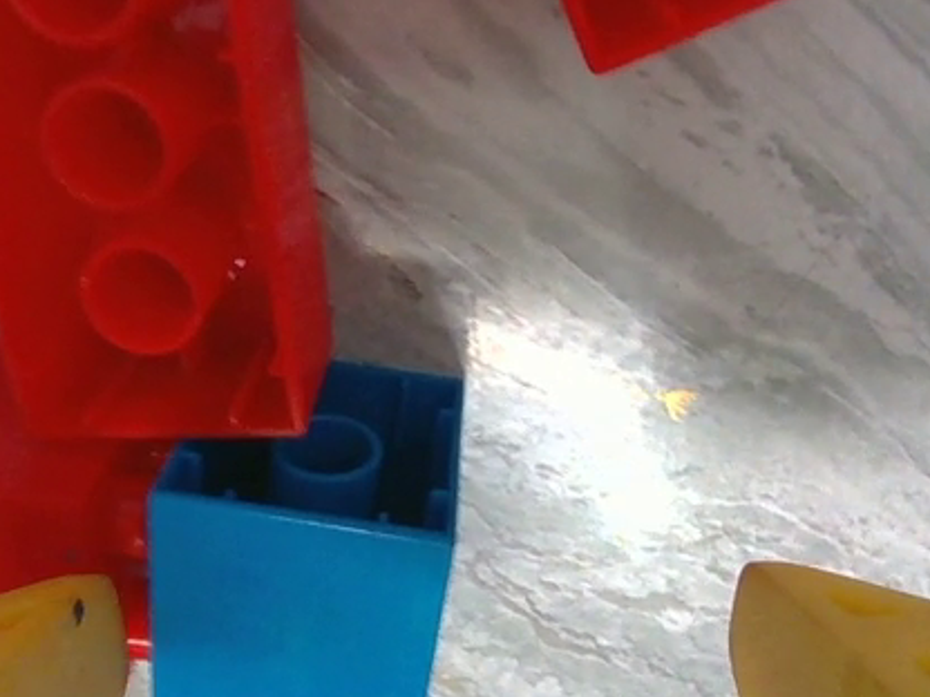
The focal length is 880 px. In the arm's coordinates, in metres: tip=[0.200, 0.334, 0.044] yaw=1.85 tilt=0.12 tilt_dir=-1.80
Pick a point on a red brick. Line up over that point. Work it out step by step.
Red brick: pixel (135, 79)
Going straight down, the gripper lands at: (428, 612)
Gap right in the picture: about -0.026 m
Gap up in the picture: about 0.056 m
Picture right, in the arm's axes = (cos(yaw), sin(yaw)) = (cos(1.85), sin(1.85)) = (-0.276, 0.961)
Picture up, in the arm's axes = (-sin(yaw), cos(yaw)) = (-0.961, -0.276)
Move = gap right * picture right + gap up * picture up = -0.026 * (-0.276, 0.961) + 0.056 * (-0.961, -0.276) = (-0.047, -0.040) m
New position = tip + move = (0.200, 0.334) + (-0.047, -0.040) = (0.153, 0.294) m
Distance to move = sqrt((-0.047)^2 + (-0.040)^2) = 0.062 m
Already lined up (within 0.02 m)? 0.062 >= 0.02, so no
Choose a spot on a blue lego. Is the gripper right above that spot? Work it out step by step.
Blue lego: pixel (298, 613)
Going straight down, the gripper lands at: (428, 612)
Gap right in the picture: about -0.013 m
Gap up in the picture: about 0.001 m
Picture right, in the arm's axes = (cos(yaw), sin(yaw)) = (cos(1.85), sin(1.85)) = (-0.276, 0.961)
Picture up, in the arm's axes = (-sin(yaw), cos(yaw)) = (-0.961, -0.276)
Move = gap right * picture right + gap up * picture up = -0.013 * (-0.276, 0.961) + 0.001 * (-0.961, -0.276) = (0.003, -0.013) m
New position = tip + move = (0.200, 0.334) + (0.003, -0.013) = (0.203, 0.321) m
Distance to move = sqrt(0.003^2 + (-0.013)^2) = 0.013 m
Lined up (within 0.02 m)? 0.013 < 0.02, so yes
